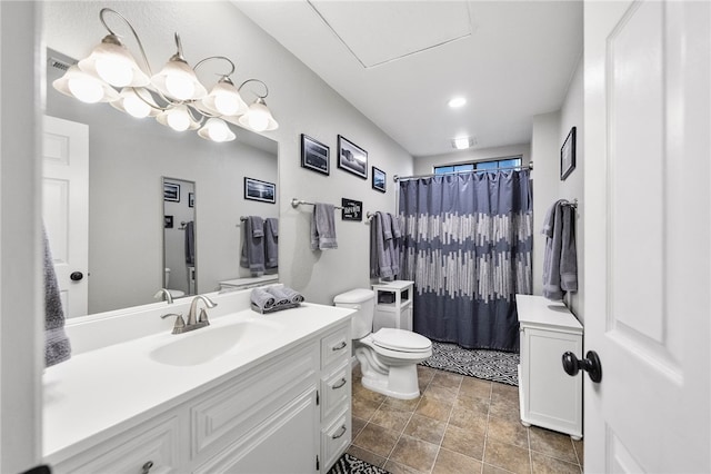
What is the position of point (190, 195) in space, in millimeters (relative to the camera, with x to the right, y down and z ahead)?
(-773, -195, 1307)

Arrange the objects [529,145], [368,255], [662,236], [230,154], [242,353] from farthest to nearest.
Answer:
[529,145] > [368,255] > [230,154] > [242,353] > [662,236]

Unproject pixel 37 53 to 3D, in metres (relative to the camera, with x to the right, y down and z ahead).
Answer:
(-0.31, -0.18, 0.27)

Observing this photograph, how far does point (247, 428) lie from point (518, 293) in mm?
2811

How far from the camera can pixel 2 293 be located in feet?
0.79

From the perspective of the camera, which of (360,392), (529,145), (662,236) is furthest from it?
(529,145)

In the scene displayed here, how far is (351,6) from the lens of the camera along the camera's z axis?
1.45m

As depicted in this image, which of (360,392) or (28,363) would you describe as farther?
(360,392)

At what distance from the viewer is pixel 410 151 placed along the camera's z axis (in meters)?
3.88

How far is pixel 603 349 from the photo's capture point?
0.61m

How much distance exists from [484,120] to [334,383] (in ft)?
9.06

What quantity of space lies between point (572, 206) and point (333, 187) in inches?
66.7

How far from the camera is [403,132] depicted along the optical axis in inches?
126

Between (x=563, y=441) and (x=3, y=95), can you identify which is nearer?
(x=3, y=95)

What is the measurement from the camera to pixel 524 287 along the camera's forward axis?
2.81 metres

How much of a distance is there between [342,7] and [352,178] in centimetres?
129

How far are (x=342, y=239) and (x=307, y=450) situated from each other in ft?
5.00

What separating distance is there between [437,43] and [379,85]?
0.58 meters

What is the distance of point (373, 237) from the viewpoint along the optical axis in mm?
2916

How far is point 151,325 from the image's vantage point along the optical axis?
44.8 inches

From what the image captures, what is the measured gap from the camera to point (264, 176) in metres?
1.67

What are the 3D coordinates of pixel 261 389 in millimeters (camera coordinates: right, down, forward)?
(-326, 530, 968)
